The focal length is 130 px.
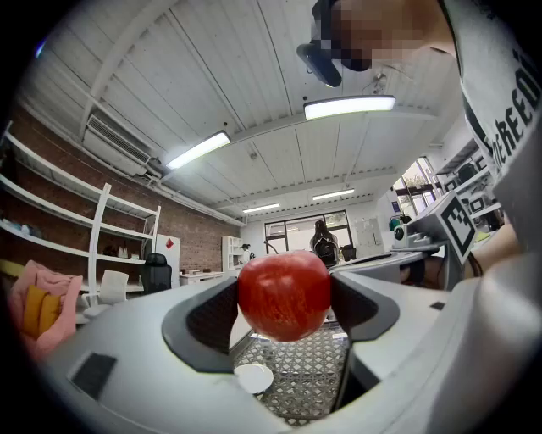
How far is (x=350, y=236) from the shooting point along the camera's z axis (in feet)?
13.393

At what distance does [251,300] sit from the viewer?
0.293ft

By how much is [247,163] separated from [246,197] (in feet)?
4.218

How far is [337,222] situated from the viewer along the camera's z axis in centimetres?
432.2

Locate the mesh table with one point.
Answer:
(318, 385)

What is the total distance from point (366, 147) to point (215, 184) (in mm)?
3281

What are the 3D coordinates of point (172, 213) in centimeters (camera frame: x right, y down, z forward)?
(-239.0, -3.4, 237.6)

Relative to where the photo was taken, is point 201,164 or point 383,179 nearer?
point 201,164

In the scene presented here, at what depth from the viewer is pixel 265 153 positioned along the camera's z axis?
2.082 m

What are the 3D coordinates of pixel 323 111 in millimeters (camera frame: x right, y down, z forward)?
(466, -1106, 1114)

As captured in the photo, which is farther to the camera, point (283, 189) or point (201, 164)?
point (283, 189)

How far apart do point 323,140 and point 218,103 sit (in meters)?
1.627

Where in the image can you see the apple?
(284, 293)

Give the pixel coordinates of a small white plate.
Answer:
(254, 378)

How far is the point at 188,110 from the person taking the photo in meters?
1.123

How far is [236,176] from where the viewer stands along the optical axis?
2613mm

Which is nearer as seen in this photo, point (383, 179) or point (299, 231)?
point (383, 179)

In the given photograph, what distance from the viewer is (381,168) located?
262.8 centimetres

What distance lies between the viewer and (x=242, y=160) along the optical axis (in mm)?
2180

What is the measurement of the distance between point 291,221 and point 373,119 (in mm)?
3899
